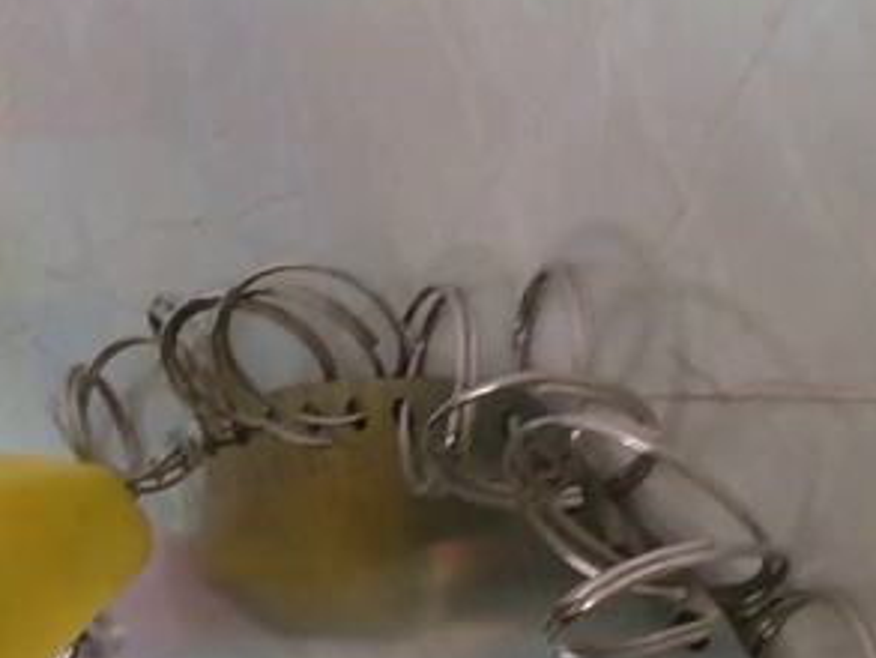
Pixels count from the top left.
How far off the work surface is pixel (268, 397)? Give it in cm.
0.0

